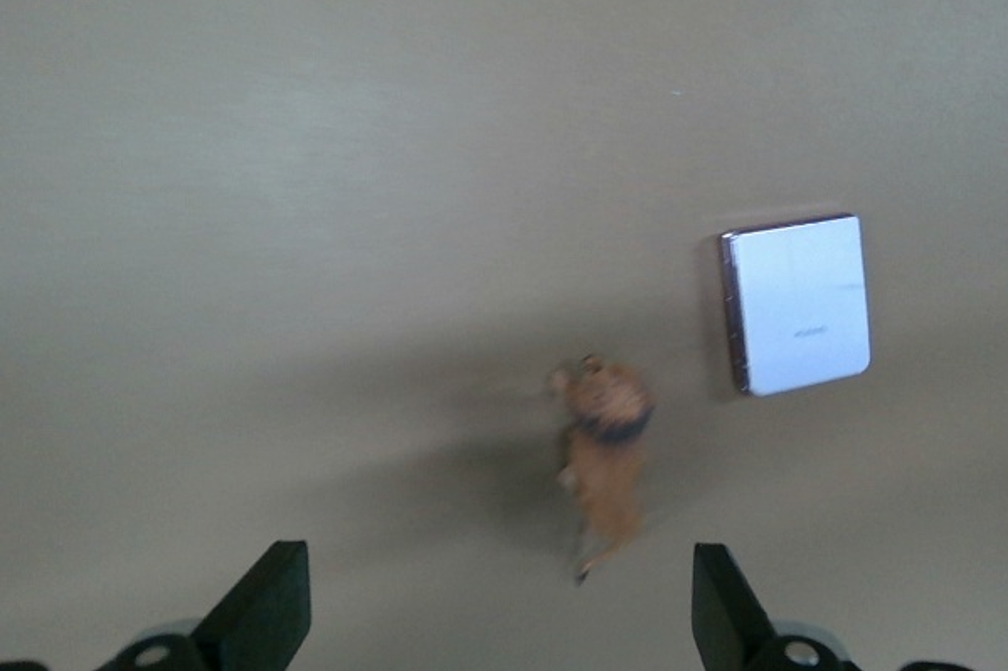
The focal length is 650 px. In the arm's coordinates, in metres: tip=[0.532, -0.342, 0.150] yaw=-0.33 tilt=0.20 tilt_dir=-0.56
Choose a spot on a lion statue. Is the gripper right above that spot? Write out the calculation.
Lion statue: at (606, 458)
Spot straight below the gripper: (459, 399)
Gap right in the image ≈ 0.062 m
Gap up in the image ≈ -0.022 m
Image right, in the arm's axes = (cos(yaw), sin(yaw)) = (cos(-0.33), sin(-0.33)) = (0.946, -0.324)
Image up, in the arm's axes = (-sin(yaw), cos(yaw)) = (0.324, 0.946)
Move = gap right × image right + gap up × image up = 0.062 × (0.946, -0.324) + (-0.022) × (0.324, 0.946) = (0.052, -0.041) m
Goal = tip + move = (0.532, -0.342) + (0.052, -0.041) = (0.584, -0.383) m
Length of the move = √(0.052² + (-0.041)²) = 0.066 m
Lined up (within 0.02 m)? 0.066 ≥ 0.02, so no
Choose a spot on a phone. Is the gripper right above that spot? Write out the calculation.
Phone: at (795, 306)
Spot straight below the gripper: (459, 399)
Gap right in the image ≈ 0.171 m
Gap up in the image ≈ 0.038 m
Image right, in the arm's axes = (cos(yaw), sin(yaw)) = (cos(-0.33), sin(-0.33)) = (0.946, -0.324)
Image up, in the arm's axes = (-sin(yaw), cos(yaw)) = (0.324, 0.946)
Move = gap right × image right + gap up × image up = 0.171 × (0.946, -0.324) + 0.038 × (0.324, 0.946) = (0.174, -0.019) m
Goal = tip + move = (0.532, -0.342) + (0.174, -0.019) = (0.706, -0.361) m
Length of the move = √(0.174² + (-0.019)²) = 0.175 m
Lined up (within 0.02 m)? 0.175 ≥ 0.02, so no
